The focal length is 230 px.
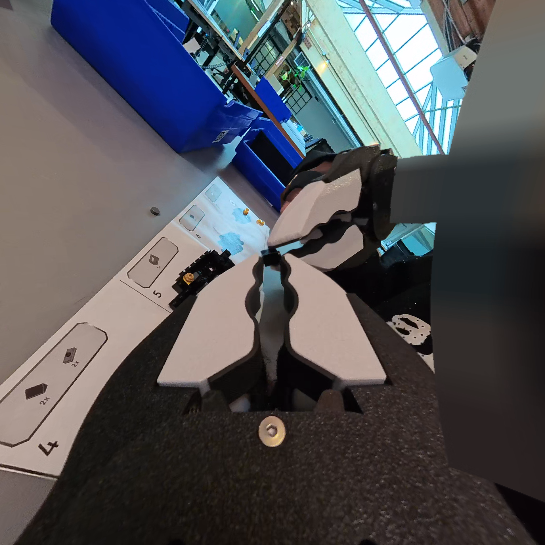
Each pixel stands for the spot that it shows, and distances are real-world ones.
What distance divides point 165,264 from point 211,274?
42mm

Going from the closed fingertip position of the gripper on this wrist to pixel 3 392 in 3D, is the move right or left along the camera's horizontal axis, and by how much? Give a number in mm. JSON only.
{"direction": "left", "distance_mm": 108}

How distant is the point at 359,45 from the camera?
190.09 inches

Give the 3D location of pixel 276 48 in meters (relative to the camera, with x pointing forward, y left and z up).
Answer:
(4.941, -0.077, 4.843)

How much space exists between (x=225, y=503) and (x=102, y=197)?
218 mm

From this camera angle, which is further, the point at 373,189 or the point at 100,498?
the point at 373,189

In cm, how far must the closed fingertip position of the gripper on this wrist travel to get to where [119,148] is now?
21.7

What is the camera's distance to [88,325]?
0.416ft

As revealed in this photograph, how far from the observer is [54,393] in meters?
0.10

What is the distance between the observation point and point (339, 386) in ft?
0.21

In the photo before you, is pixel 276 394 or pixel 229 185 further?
pixel 229 185

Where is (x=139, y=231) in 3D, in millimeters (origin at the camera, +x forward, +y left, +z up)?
(194, 112, 35)

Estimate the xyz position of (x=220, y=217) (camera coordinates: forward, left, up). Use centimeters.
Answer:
(31.8, 7.2, 7.6)

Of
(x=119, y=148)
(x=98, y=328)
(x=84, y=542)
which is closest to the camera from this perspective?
(x=84, y=542)

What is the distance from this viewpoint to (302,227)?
143 mm

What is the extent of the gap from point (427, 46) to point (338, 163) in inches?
238.05

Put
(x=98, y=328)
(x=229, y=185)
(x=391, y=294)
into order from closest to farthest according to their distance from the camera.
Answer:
(x=98, y=328) → (x=391, y=294) → (x=229, y=185)

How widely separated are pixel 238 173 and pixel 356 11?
22.149ft

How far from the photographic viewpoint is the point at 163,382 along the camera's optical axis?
2.52 inches

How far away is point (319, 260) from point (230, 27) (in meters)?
6.52

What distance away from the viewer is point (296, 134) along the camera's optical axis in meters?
2.67

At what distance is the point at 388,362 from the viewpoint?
0.222 ft

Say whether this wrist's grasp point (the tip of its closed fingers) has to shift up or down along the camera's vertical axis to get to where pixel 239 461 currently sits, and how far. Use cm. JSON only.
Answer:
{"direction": "down", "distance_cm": 4.6}

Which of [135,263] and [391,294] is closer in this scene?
[135,263]

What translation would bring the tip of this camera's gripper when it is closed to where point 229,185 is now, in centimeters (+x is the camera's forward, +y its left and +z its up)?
(26.6, 7.7, 14.8)

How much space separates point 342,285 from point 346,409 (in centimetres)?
29.6

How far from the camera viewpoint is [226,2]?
4.35m
